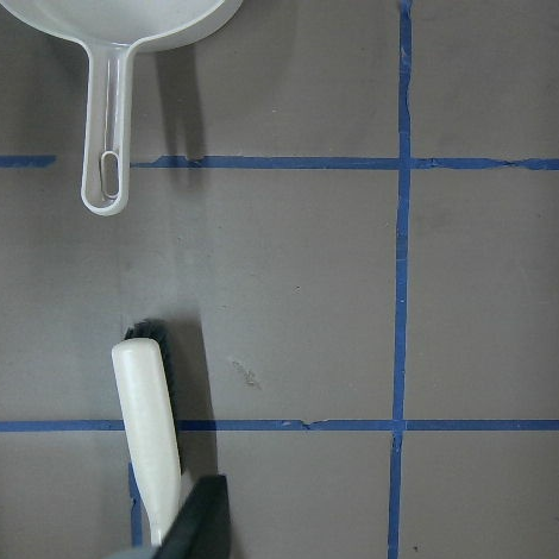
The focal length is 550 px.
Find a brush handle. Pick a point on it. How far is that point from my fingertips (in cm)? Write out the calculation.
Where the fingertips would meet: at (391, 484), depth ≈ 16.0 cm
Brush handle: at (138, 365), depth ≈ 45.0 cm
Forward = object depth − fingertip depth = 45.0 − 16.0 = 29.0 cm
Right of the fingertips ≈ -18.5 cm
Down from the fingertips ≈ 0.8 cm
Straight-line distance = √(forward² + right² + down²) = √(29.0² + (-18.5)² + 0.8²) = 34.4 cm
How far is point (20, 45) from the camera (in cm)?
46.4
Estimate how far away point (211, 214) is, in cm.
48.5
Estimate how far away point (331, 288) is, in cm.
49.6
